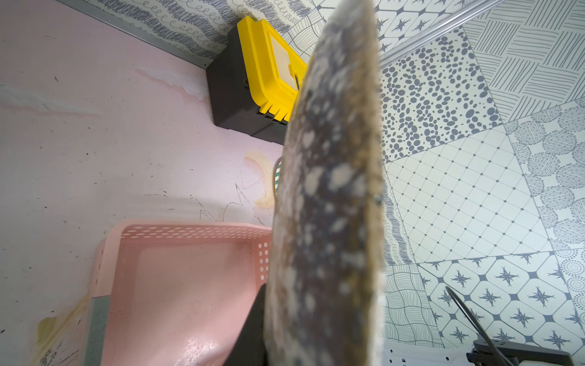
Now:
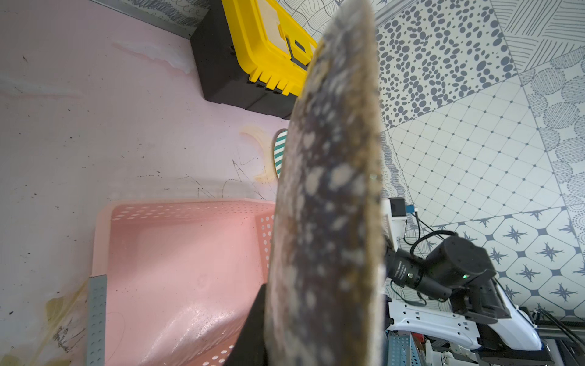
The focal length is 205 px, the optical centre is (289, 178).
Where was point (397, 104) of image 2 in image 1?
[393, 141]
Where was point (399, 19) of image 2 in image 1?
[395, 66]
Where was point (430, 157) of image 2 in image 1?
[424, 194]
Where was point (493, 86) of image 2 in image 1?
[481, 133]
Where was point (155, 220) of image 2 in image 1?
[157, 240]
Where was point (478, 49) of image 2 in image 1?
[467, 98]
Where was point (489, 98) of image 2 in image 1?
[478, 142]
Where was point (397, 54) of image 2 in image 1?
[393, 96]
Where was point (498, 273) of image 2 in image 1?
[492, 315]
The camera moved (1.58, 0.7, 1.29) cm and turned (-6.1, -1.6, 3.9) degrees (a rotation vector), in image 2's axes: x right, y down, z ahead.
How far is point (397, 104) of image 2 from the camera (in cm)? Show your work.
Match in image 1: (393, 141)
Lens distortion: small
Corrected for the turn = (393, 141) rotated by (6.1, 1.6, -3.9) degrees = (400, 110)
Disparity in y = 110 − 104 = 6 px, too small to triangulate
Depth by eye ≈ 72.0 cm
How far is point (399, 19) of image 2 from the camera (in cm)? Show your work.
Match in image 1: (395, 66)
Lens distortion: small, but non-square pixels can throw off triangulation
Depth by eye ≈ 67.9 cm
